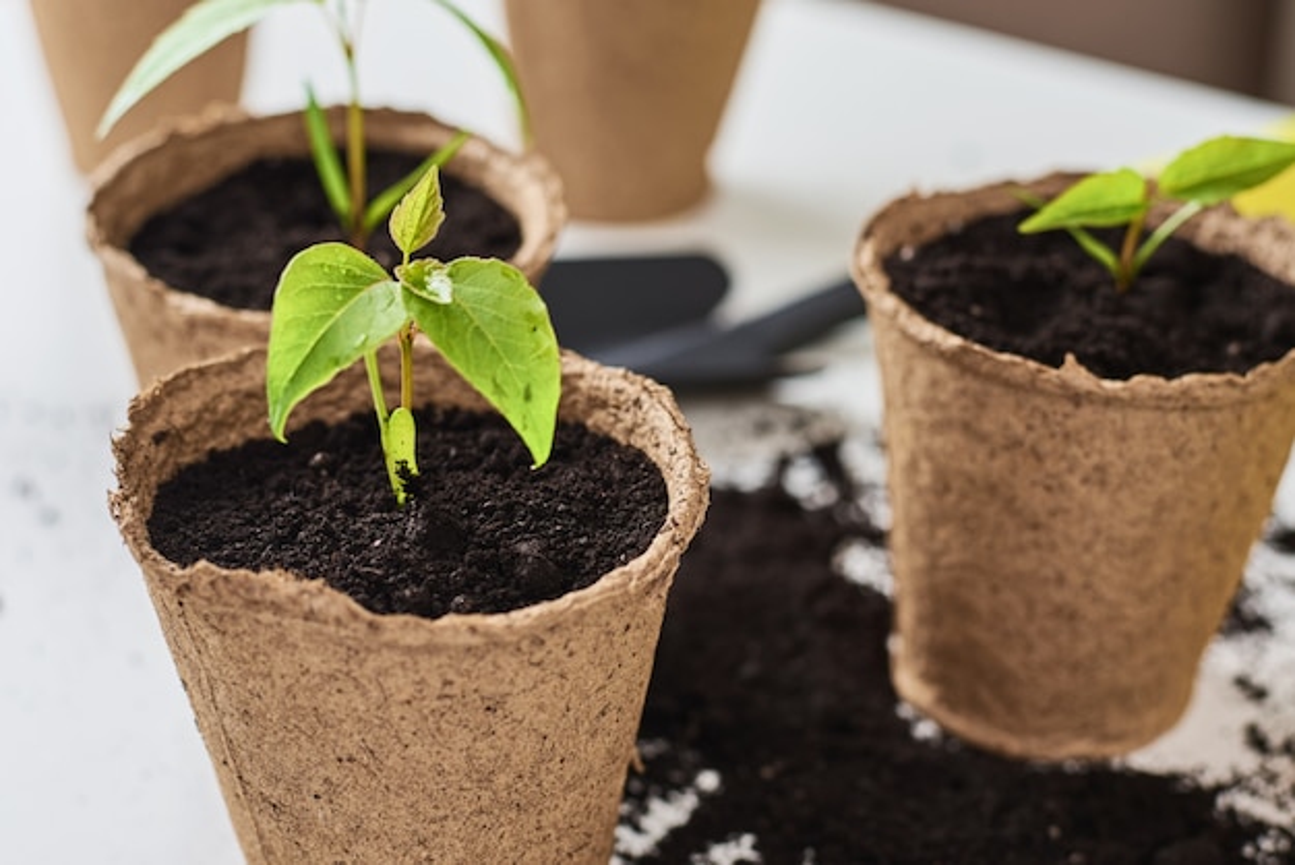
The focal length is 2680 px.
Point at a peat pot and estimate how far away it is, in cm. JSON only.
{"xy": [232, 150], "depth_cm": 50.0}
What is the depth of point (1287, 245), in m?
0.454
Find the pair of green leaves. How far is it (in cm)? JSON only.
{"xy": [404, 305], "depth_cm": 34.5}
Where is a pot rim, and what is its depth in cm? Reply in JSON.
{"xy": [408, 625], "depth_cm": 34.0}
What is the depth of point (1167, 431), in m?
0.415
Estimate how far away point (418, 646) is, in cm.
34.3
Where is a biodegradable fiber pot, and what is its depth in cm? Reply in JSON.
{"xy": [406, 681], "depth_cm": 34.8}
